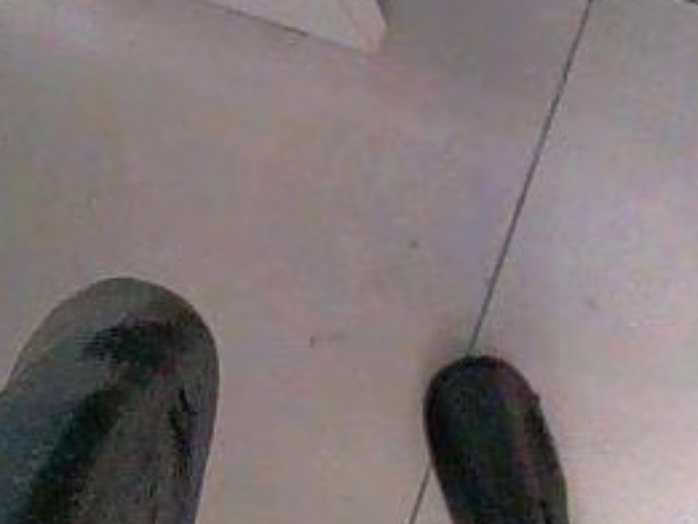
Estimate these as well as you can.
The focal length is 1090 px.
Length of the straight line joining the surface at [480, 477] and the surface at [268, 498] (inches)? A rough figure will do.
5
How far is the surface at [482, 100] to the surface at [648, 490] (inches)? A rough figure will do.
10
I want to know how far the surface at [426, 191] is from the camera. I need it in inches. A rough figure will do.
25
